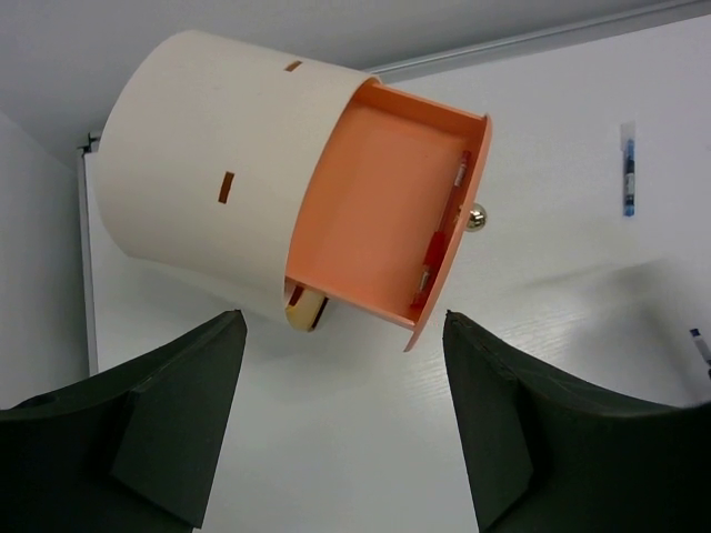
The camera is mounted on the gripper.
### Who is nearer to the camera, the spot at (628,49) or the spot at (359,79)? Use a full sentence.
In this photo, of the spot at (628,49) and the spot at (359,79), the one closer to the camera is the spot at (359,79).

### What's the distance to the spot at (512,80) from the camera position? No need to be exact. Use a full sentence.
As far as I can tell, the spot at (512,80) is 25 inches from the camera.

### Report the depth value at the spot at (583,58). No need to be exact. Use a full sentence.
The range from the camera to the spot at (583,58) is 25 inches.

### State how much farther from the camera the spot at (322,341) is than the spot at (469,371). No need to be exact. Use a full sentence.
The depth of the spot at (322,341) minus the depth of the spot at (469,371) comes out to 15 inches.

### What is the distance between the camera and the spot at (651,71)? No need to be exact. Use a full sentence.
The depth of the spot at (651,71) is 25 inches.

